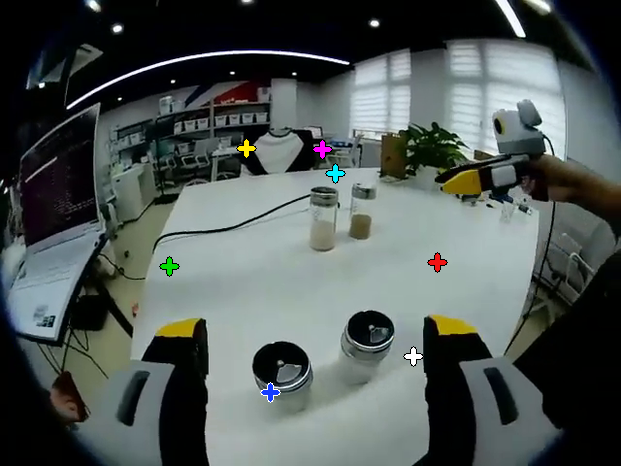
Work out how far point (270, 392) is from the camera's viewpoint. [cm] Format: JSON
{"value_cm": 11}
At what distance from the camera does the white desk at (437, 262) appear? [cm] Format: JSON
{"value_cm": 38}
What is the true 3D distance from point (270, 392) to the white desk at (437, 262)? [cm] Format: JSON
{"value_cm": 40}
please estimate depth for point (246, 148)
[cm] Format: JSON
{"value_cm": 114}
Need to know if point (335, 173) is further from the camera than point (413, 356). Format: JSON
{"value": true}
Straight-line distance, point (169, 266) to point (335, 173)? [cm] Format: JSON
{"value_cm": 99}
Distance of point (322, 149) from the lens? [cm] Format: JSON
{"value_cm": 295}
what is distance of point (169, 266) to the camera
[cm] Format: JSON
{"value_cm": 34}
